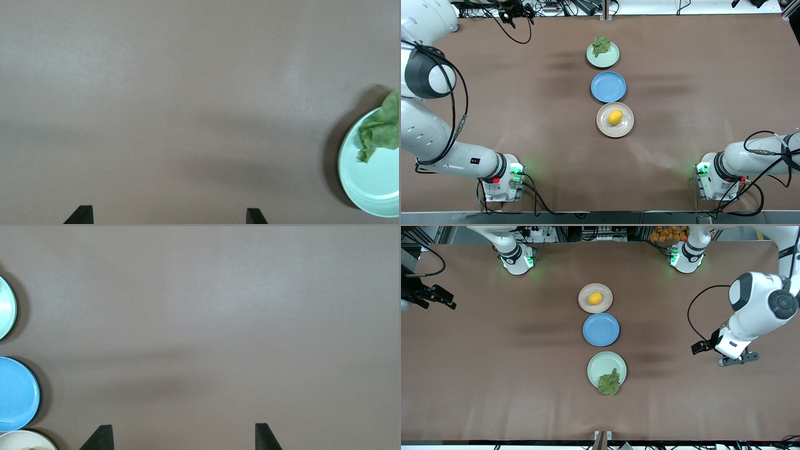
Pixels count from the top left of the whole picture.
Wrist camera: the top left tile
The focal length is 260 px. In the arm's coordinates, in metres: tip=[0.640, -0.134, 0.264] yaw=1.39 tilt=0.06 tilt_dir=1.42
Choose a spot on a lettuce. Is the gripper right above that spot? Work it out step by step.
Lettuce: pixel (380, 129)
Where the gripper would land: (170, 146)
Error right in the image ~ 0.352 m
Error up in the image ~ 0.022 m
Image right, in the arm's axes = (cos(yaw), sin(yaw)) = (cos(1.39), sin(1.39)) = (0.180, 0.984)
Image up, in the arm's axes = (-sin(yaw), cos(yaw)) = (-0.984, 0.180)
Move = error right * image right + error up * image up = 0.352 * (0.180, 0.984) + 0.022 * (-0.984, 0.180) = (0.042, 0.350) m
New position = tip + move = (0.640, -0.134) + (0.042, 0.350) = (0.682, 0.216) m
Distance to move = sqrt(0.042**2 + 0.350**2) = 0.353 m
Lined up (within 0.02 m)? 0.353 >= 0.02, so no
